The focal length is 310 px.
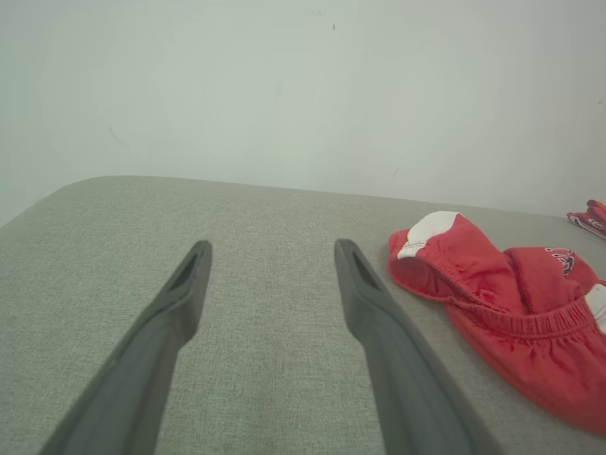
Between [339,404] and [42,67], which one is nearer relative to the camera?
[339,404]

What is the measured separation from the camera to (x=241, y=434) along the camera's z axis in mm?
173

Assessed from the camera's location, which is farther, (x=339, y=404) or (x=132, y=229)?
(x=132, y=229)

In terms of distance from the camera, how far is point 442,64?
0.595 metres

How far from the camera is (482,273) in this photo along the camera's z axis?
0.278 m

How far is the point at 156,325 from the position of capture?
0.069 meters

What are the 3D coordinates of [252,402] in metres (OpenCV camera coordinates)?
(-0.032, 0.113, 0.190)

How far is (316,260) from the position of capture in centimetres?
31.4

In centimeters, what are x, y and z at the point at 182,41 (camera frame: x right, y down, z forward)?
(-21.0, -32.8, 52.4)

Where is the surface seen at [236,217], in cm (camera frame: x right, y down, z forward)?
(-8.1, -1.2, 36.9)

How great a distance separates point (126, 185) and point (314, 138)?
1.199ft

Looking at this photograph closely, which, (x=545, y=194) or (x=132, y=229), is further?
(x=545, y=194)

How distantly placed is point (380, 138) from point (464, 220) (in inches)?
14.82

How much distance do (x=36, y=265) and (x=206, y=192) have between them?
22.4 cm

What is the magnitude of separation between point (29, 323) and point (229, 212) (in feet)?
0.753

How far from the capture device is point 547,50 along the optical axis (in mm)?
604

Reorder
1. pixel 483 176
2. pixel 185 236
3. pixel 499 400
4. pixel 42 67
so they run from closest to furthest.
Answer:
pixel 499 400 → pixel 185 236 → pixel 42 67 → pixel 483 176

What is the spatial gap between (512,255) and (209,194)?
0.356 meters

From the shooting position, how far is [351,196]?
0.496 meters

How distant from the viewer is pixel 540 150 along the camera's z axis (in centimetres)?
69.6

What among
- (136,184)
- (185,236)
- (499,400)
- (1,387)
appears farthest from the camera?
(136,184)

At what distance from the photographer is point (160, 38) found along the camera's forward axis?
517 millimetres

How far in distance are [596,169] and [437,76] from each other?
0.456 m
